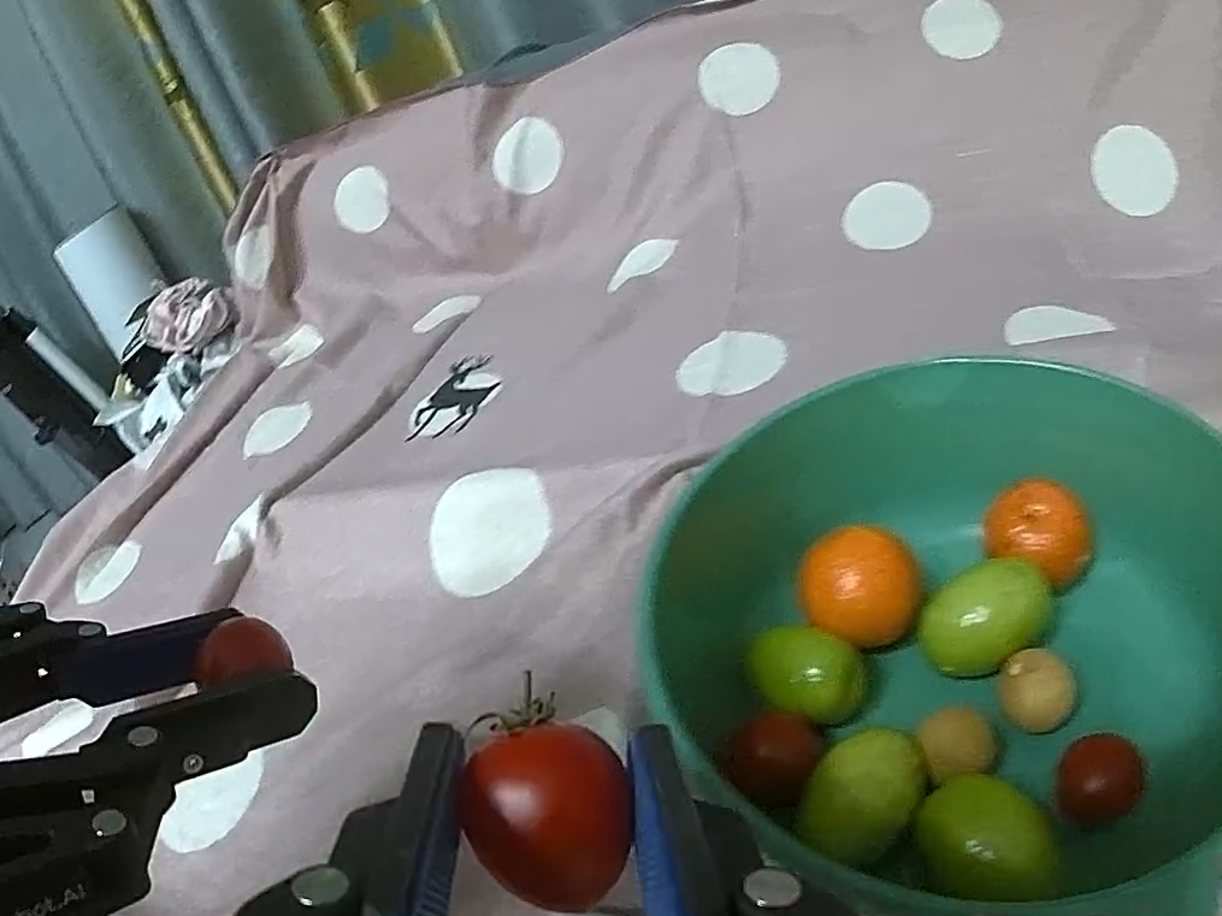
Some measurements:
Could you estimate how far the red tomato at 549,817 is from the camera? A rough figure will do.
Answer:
105 mm
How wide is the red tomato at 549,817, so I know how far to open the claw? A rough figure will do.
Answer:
30 mm
